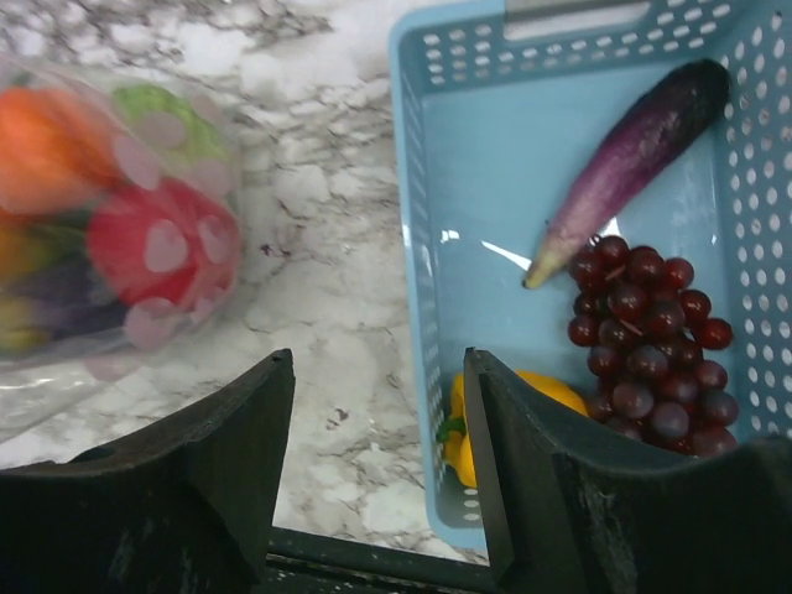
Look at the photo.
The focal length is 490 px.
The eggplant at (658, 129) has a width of 3.7 centimeters.
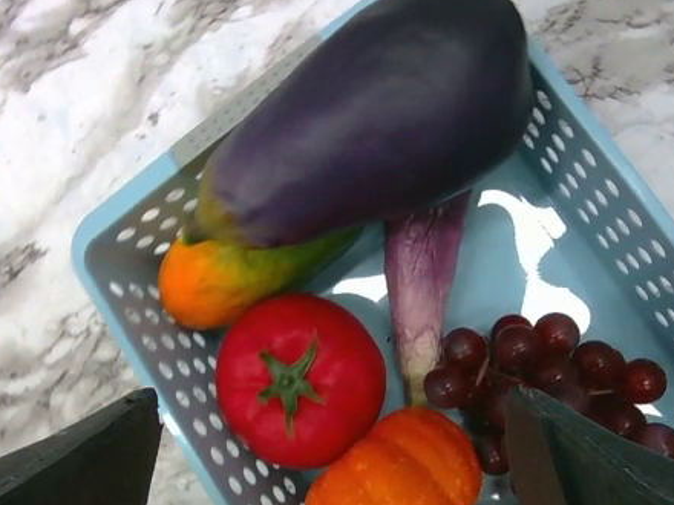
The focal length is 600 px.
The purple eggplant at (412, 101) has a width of 6.9 centimeters.
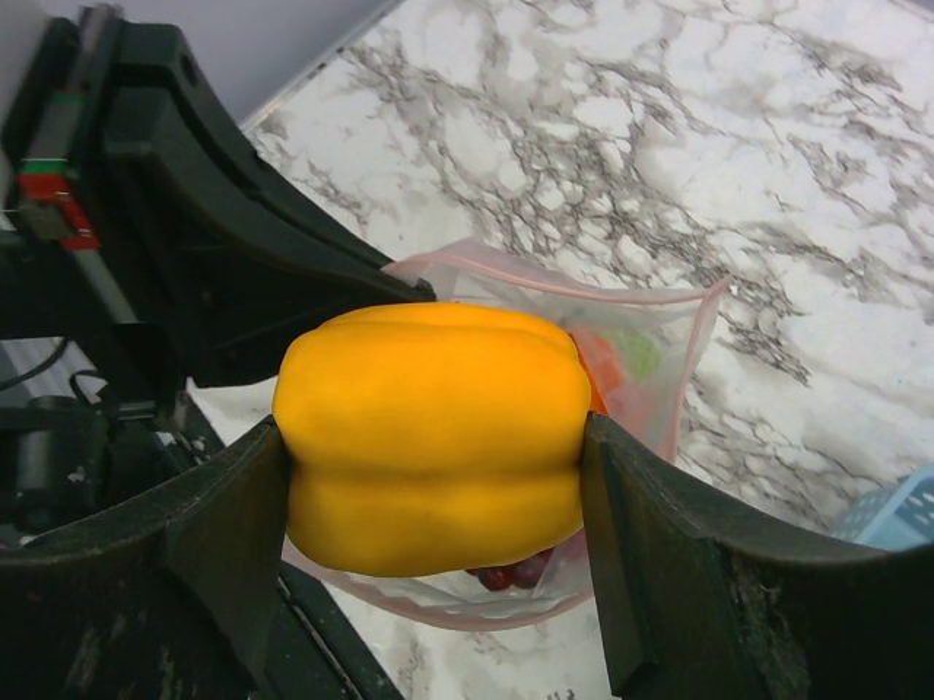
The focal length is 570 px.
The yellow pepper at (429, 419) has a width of 6.8 centimeters.
